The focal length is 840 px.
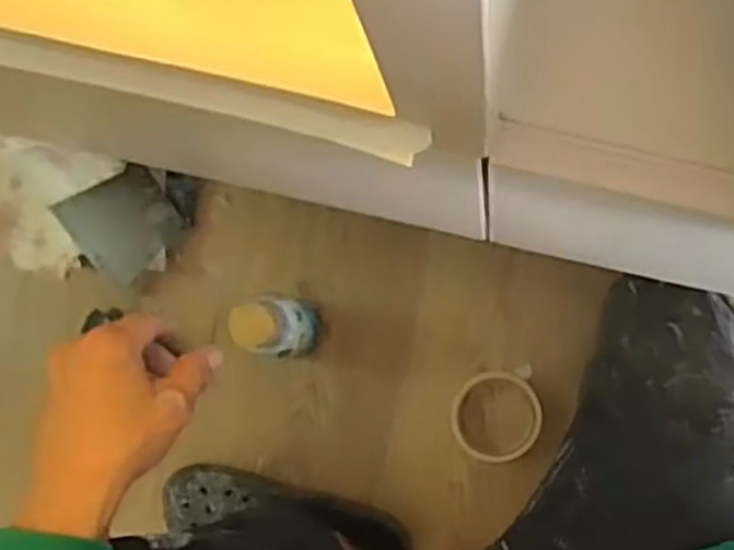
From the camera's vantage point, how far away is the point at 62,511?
452mm

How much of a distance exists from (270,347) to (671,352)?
0.354 m

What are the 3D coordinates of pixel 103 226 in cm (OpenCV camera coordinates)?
(-25.2, -4.0, 90.0)

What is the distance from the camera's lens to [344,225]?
906 millimetres

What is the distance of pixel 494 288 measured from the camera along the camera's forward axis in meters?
0.885

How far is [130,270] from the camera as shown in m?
0.904

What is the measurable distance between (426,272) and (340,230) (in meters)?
0.098

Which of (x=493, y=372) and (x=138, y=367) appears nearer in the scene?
(x=138, y=367)

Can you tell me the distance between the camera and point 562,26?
42.3 centimetres

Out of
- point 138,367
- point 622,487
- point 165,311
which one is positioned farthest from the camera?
point 165,311

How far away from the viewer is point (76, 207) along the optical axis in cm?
92.4

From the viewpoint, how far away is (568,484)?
24.16 inches

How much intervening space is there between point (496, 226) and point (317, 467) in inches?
14.05

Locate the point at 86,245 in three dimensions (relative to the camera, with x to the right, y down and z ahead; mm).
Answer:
(-269, -21, 903)

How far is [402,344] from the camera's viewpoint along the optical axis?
0.907m

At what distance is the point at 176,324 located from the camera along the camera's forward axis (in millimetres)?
942

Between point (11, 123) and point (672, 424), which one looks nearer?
point (672, 424)

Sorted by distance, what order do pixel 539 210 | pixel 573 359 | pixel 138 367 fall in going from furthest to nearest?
pixel 573 359 > pixel 539 210 > pixel 138 367

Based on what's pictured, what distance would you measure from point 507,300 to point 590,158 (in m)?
0.482

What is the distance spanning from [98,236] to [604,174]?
0.616 meters

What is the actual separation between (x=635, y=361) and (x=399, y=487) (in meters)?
0.318

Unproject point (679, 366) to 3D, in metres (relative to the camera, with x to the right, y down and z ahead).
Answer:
(0.255, 0.074, 0.653)

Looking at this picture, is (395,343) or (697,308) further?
(395,343)
